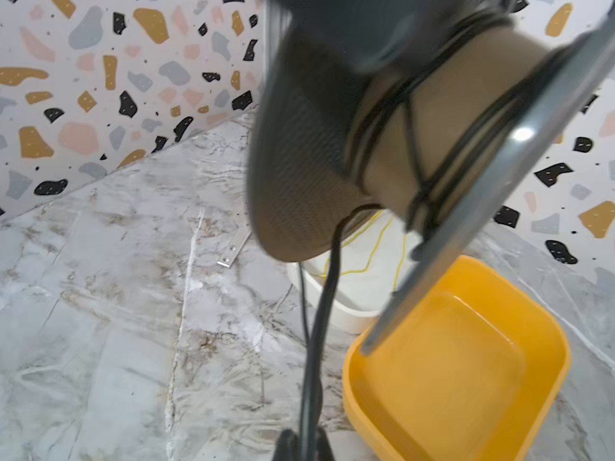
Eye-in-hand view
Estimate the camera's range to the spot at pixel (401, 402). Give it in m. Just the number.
0.388
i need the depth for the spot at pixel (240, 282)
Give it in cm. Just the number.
47.0
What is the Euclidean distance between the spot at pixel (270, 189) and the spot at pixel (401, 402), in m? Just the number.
0.331
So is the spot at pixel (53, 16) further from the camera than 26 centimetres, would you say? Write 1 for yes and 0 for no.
1
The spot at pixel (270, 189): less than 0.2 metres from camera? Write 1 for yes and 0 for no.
1
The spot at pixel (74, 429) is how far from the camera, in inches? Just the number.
13.5
